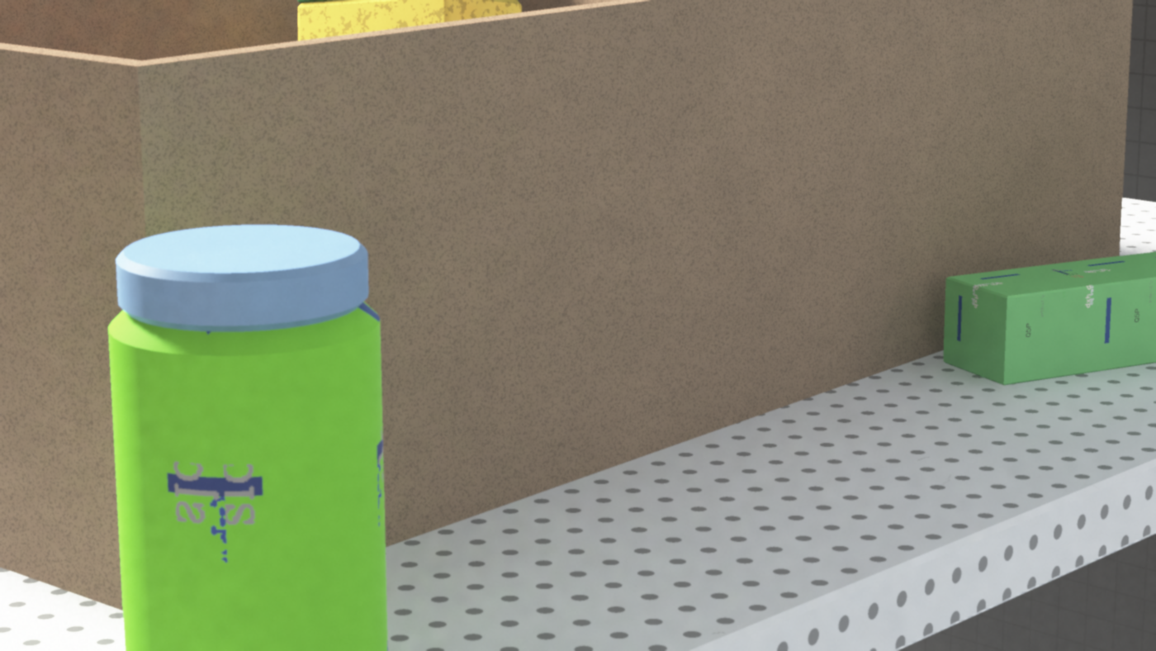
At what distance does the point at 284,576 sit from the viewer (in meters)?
0.604

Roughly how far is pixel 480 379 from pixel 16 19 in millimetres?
414

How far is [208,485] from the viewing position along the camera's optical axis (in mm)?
597

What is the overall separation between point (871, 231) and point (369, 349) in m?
0.416

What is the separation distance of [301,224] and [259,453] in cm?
15.7

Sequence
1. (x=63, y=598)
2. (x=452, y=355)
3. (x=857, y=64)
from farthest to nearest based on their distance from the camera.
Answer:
1. (x=857, y=64)
2. (x=452, y=355)
3. (x=63, y=598)

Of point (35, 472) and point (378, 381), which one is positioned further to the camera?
point (35, 472)

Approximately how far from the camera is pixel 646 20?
85.4 cm

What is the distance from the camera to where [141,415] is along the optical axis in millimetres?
601

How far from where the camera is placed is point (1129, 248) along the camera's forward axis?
125.7 cm

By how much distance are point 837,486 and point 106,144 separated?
30.1 centimetres

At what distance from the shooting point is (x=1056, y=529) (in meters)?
0.838

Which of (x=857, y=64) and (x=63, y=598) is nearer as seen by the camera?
(x=63, y=598)

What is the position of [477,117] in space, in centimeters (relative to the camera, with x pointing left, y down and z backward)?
(3.3, -6.9, -79.3)

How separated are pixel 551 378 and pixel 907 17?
0.818 ft

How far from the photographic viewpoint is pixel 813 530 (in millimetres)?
806

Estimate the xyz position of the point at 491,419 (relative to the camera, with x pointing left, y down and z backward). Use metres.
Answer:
(0.030, 0.032, -0.822)

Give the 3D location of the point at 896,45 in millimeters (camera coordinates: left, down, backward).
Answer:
(-131, -115, -980)

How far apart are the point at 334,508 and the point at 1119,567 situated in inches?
36.50

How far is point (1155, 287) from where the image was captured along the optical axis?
3.323 ft

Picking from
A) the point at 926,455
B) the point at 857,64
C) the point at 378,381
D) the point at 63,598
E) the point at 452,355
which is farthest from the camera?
the point at 857,64

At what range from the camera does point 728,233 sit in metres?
0.911

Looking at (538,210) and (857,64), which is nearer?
(538,210)
